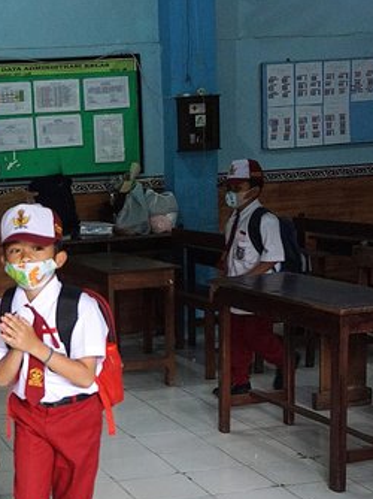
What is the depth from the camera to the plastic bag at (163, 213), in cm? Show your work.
Opposite edges: (161, 191), (161, 233)
Physical size across the view ~ 29.9 cm
Size in the image = 233 - 191 = 42 px
Focal length ~ 970 px
Distance from the camera = focal length * physical size / size in the image = 970 * 29.9 / 42 = 690.5 cm
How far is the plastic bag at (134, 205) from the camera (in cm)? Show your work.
Opposite edges: (136, 183), (136, 234)
Physical size across the view ~ 36.3 cm
Size in the image = 234 - 183 = 51 px
Distance from the camera = focal length * physical size / size in the image = 970 * 36.3 / 51 = 690.4 cm
